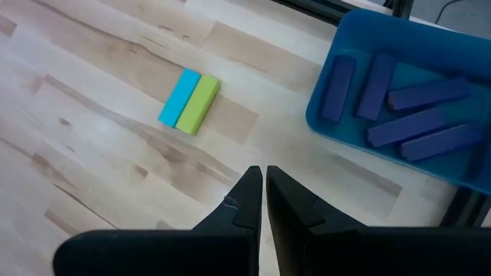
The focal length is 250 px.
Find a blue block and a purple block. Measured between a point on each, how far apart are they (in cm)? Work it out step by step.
Blue block: pixel (435, 92), depth ≈ 26.3 cm
Purple block: pixel (384, 64), depth ≈ 27.5 cm
Difference across the image ≈ 5.8 cm
Depth difference = 27.5 - 26.3 = 1.2 cm
Straight-line distance = √(difference across the image² + depth difference²) = √(5.8² + 1.2²) = 5.9 cm
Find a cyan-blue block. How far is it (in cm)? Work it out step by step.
Location: (174, 106)
Opposite edges: (165, 124), (193, 71)
Size in the image = √((193 - 165)² + (124 - 71)²) = 60 px
Actual size ≈ 7.6 cm
Depth = focal length × actual size / size in the image = 250 × 7.6 / 60 = 31.7 cm
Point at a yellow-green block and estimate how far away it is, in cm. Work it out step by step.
Location: (193, 114)
Opposite edges: (184, 131), (212, 77)
Size in the image = √((212 - 184)² + (131 - 77)²) = 61 px
Actual size ≈ 7.5 cm
Depth = focal length × actual size / size in the image = 250 × 7.5 / 61 = 30.7 cm
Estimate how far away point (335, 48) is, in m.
0.270
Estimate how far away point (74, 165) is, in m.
0.348
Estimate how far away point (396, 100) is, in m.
0.268
